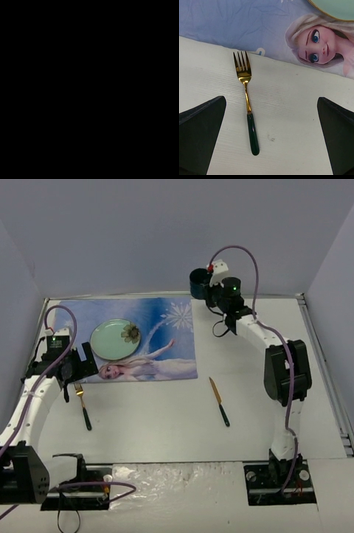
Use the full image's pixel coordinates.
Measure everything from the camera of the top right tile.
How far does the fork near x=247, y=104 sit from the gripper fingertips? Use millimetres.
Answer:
129 millimetres
